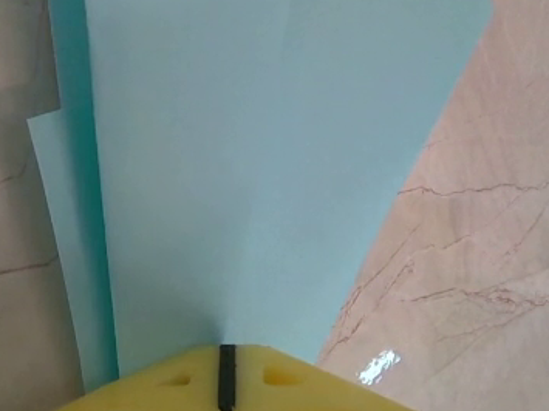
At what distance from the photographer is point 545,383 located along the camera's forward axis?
188mm

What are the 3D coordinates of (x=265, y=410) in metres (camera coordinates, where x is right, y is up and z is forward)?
(-0.001, -0.024, 0.072)

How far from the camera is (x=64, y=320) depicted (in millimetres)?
79

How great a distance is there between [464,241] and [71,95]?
0.105m

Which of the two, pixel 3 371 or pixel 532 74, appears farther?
pixel 532 74

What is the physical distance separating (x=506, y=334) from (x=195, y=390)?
116mm

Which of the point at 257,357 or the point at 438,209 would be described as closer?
the point at 257,357

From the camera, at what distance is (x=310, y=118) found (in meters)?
0.104

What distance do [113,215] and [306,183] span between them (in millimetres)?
37

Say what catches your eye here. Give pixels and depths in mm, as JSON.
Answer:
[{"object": "paper plane", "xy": [262, 57], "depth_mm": 95}]

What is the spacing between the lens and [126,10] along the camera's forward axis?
0.078m

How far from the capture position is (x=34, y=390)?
0.077 metres

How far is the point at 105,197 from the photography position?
0.079 metres

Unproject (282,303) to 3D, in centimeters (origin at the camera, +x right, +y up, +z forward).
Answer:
(0.1, -1.7, 10.6)

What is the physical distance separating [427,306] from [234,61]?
77 millimetres

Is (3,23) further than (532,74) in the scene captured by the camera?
No

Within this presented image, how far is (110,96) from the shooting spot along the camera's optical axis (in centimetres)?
7.8

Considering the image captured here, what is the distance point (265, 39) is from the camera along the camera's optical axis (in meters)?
0.095
